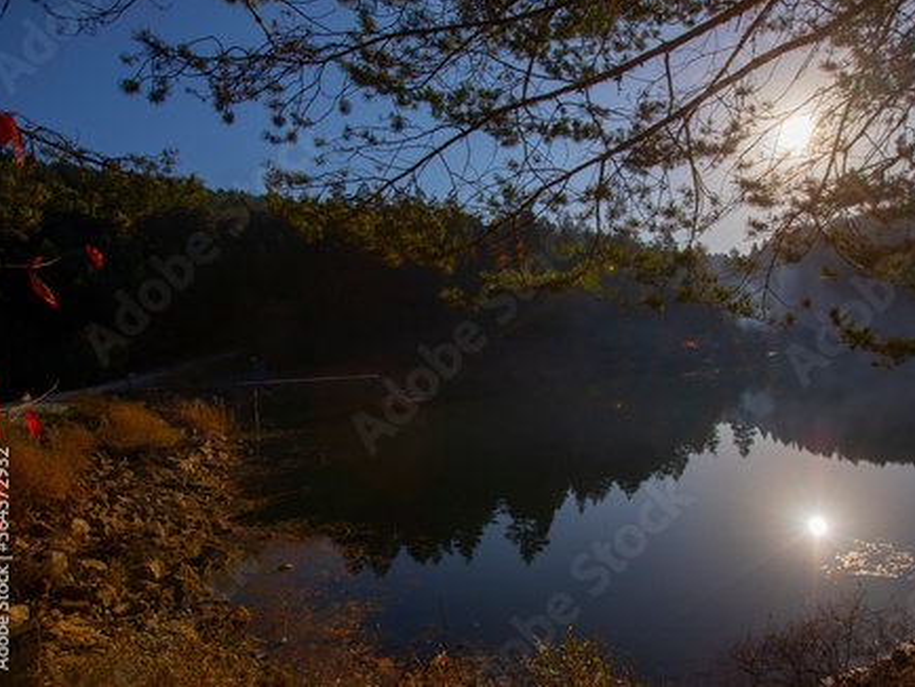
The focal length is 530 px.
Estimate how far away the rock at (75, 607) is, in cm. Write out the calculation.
Endpoints: (57, 605), (92, 607)
Actual size ≈ 27.9 cm
Size in the image = √((92 - 57)² + (607 - 605)²) = 35 px
Distance = focal length · actual size / size in the image = 530 · 27.9 / 35 = 422.5 cm
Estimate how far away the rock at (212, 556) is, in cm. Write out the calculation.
Endpoints: (201, 554), (229, 560)
Actual size ≈ 36.3 cm
Size in the image = √((229 - 201)² + (560 - 554)²) = 29 px
Distance = focal length · actual size / size in the image = 530 · 36.3 / 29 = 663.4 cm
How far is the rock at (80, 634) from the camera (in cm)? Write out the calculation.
Endpoints: (46, 630), (107, 639)
Actual size ≈ 41.6 cm
Size in the image = √((107 - 46)² + (639 - 630)²) = 62 px
Distance = focal length · actual size / size in the image = 530 · 41.6 / 62 = 355.6 cm
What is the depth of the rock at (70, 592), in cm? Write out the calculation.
Endpoints: (54, 593), (91, 593)
Actual size ≈ 31.0 cm
Size in the image = 91 - 54 = 37 px
Distance = focal length · actual size / size in the image = 530 · 31.0 / 37 = 444.1 cm
